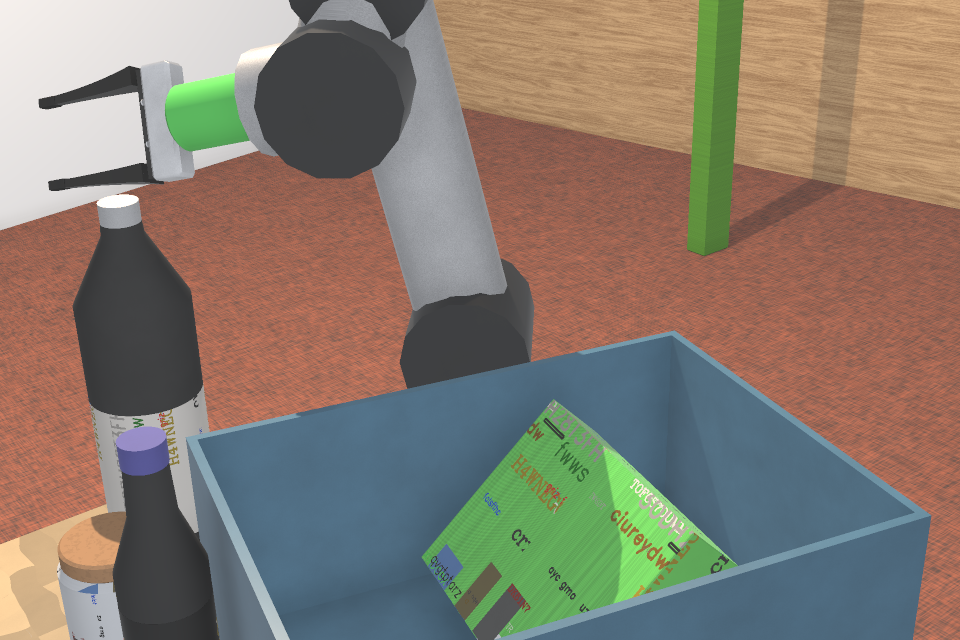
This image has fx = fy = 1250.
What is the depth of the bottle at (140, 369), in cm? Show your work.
Physical size ≈ 8.5 cm
Opposite edges: (85, 377), (199, 362)
Size in pixels = sqrt((199 - 85)^2 + (377 - 362)^2) = 115 px
Distance = focal length * physical size / size in pixels = 1250 * 8.5 / 115 = 92.4 cm
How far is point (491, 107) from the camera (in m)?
4.716
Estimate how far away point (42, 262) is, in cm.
344.1
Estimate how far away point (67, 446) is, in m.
2.520
